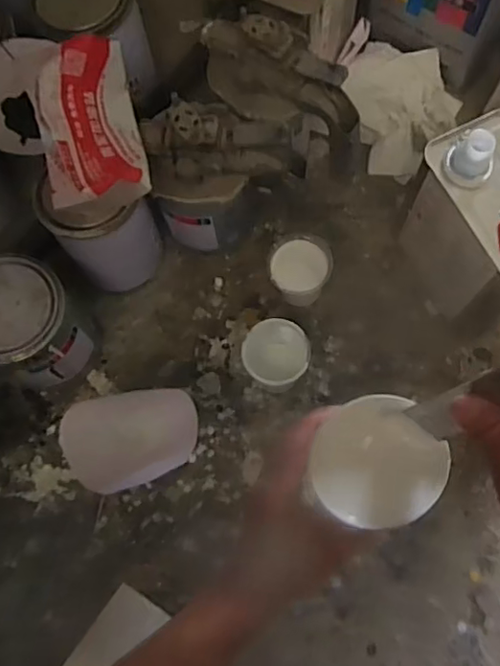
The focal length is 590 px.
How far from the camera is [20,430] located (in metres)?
0.661

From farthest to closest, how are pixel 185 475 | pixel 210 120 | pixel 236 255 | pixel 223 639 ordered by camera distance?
pixel 236 255
pixel 185 475
pixel 210 120
pixel 223 639

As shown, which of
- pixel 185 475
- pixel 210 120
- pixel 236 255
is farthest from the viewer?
pixel 236 255

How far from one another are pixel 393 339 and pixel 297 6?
37.2 centimetres

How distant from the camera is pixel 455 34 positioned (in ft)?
2.316

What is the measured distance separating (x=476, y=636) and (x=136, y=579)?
355 mm

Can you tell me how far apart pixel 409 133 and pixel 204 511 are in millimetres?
499

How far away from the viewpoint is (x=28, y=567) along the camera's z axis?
2.018ft

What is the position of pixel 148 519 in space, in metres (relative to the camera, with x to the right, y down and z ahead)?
(-0.107, 0.200, 0.625)

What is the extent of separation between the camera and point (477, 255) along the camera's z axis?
553mm

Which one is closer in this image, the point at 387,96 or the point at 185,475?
the point at 185,475

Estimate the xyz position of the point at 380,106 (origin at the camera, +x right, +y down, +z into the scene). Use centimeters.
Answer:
(15.9, -27.3, 71.3)

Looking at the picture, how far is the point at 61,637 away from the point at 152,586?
0.327 ft

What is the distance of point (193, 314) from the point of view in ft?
2.269

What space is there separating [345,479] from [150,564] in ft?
1.018

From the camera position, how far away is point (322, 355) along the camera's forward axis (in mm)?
673

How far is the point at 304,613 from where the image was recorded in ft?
1.941

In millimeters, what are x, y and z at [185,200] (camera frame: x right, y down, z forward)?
(-64, -131, 591)

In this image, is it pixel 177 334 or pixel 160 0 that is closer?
pixel 177 334

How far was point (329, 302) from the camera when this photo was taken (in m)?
0.694

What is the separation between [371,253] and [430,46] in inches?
10.77

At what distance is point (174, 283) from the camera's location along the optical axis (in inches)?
27.87

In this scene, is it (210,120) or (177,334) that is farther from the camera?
(177,334)
